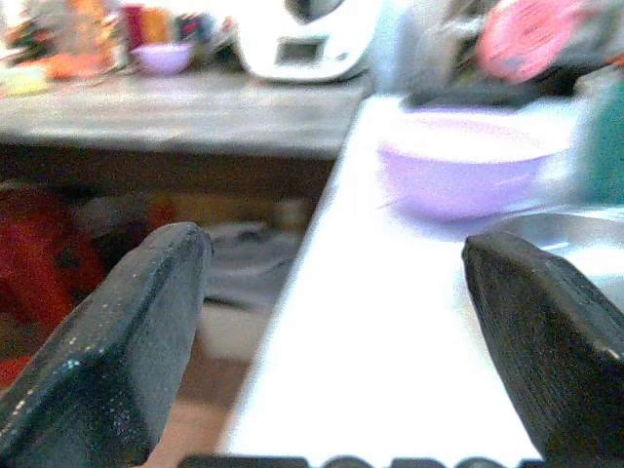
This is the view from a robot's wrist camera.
[request] Depth difference? the purple bowl at (467, 172) vs. the spot at pixel (161, 261). Give it in centimeters.
[reply] Close to 17.1 centimetres.
[request] Depth difference? the spot at pixel (90, 58) vs. the spot at pixel (350, 390). Give it in centimeters.
[reply] Close to 71.5 centimetres.
[request] Depth difference? the spot at pixel (408, 285) vs. the spot at pixel (295, 376). Give it in centimeters.
[reply] Close to 5.8 centimetres.
[request] From where this photo was taken, how far away is the spot at pixel (411, 448)? Give it in centimeters.
[reply] Approximately 15.1 centimetres.
[request] In this photo, does the spot at pixel (51, 61) lie less than 200 centimetres from the point the shot was taken from?
[reply] Yes
[request] Next, the distance between the spot at pixel (51, 61) and the purple bowl at (467, 172). Give it in centimeters.
[reply] approx 115.8 centimetres
